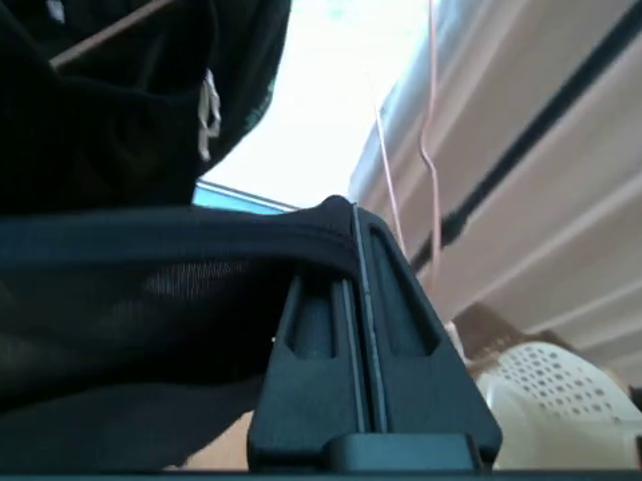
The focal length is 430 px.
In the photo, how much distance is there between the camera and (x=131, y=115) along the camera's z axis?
42.8 centimetres

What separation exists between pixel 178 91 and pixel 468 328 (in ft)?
3.561

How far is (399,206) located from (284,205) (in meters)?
0.581

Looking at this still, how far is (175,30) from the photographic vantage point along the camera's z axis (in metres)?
0.434

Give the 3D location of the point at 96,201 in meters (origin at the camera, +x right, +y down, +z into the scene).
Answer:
(-0.249, -0.044, 0.477)

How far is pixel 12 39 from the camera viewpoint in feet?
1.069

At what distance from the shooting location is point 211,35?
1.482 feet

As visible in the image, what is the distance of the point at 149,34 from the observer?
41.9 cm

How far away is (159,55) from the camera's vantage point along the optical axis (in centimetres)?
44.1

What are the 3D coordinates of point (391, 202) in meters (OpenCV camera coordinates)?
(0.146, -0.077, 0.890)

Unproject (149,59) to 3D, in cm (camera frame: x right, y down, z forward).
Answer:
(-16.9, -17.9, 42.3)

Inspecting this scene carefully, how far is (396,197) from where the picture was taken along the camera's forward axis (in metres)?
0.904

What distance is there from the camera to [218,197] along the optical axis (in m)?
1.370

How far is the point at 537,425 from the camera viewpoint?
1260 millimetres
